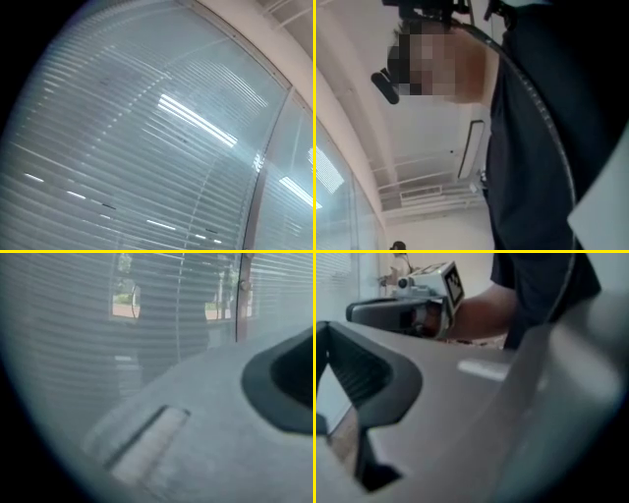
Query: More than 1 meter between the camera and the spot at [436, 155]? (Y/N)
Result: Y.
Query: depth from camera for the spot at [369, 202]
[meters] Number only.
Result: 2.15
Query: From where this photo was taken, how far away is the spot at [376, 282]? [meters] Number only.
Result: 1.94
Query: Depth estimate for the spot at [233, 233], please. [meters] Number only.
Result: 0.41
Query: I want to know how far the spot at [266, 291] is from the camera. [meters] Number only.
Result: 0.48
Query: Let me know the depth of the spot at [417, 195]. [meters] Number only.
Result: 2.79
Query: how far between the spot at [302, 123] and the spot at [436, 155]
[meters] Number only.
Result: 2.93
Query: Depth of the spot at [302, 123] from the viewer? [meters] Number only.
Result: 0.80
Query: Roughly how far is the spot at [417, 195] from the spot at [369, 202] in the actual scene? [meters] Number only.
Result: 1.60
